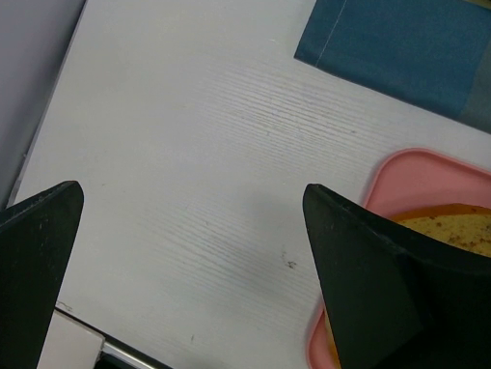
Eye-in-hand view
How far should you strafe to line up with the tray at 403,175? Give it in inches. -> 6.8 inches right.
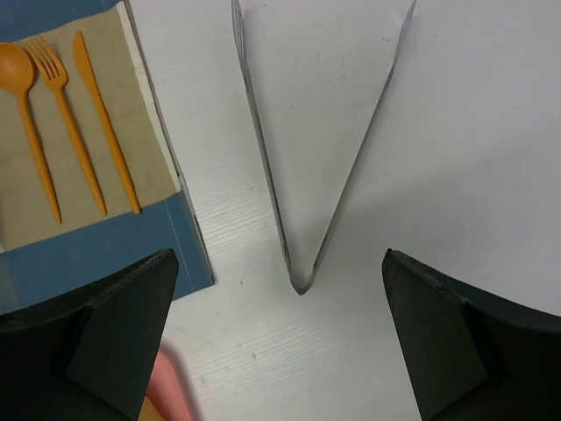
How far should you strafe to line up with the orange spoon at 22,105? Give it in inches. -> 9.8 inches left.
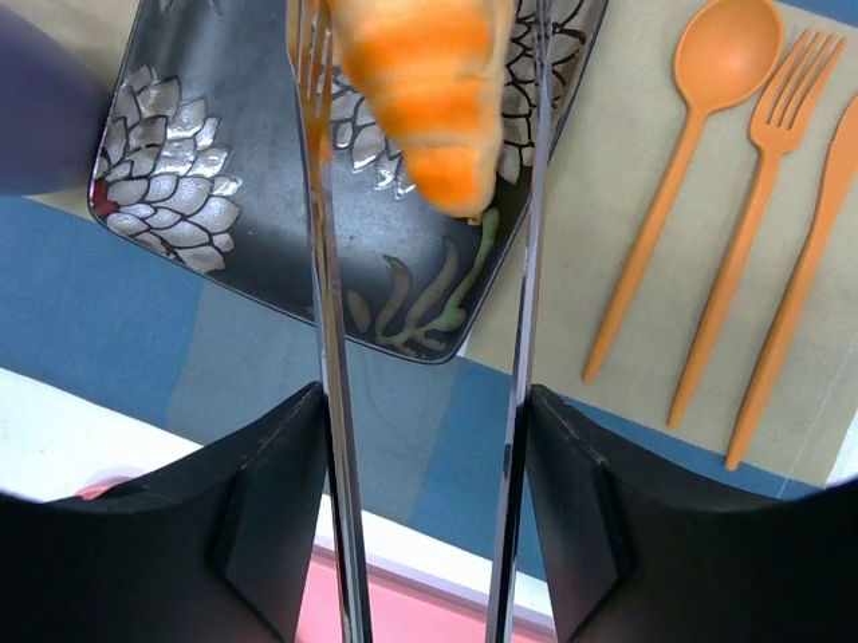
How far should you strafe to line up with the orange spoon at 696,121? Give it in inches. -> 4.7 inches right.
